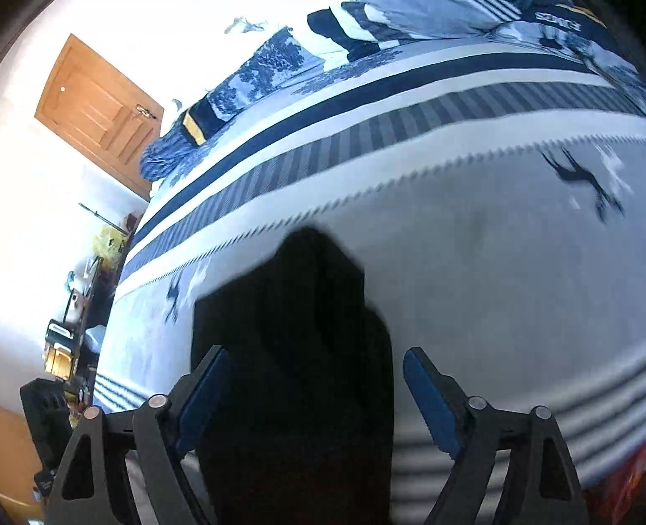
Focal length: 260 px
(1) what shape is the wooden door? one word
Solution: Rectangular
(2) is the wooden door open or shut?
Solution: It looks shut
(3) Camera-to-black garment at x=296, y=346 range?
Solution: 21.0 cm
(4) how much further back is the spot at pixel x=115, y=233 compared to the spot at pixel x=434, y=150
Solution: 104.9 cm
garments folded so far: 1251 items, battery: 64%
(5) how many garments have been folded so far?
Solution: 1251 items
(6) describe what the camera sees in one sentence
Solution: A gripper is held over a bed with a striped, deer-print cover and a dark piece of fabric lying on it, with a wooden door and a cluttered table in the background.
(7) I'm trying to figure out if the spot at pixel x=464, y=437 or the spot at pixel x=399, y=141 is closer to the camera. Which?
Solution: the spot at pixel x=464, y=437
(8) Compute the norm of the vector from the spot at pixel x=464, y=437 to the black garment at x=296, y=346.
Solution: 17.1 cm
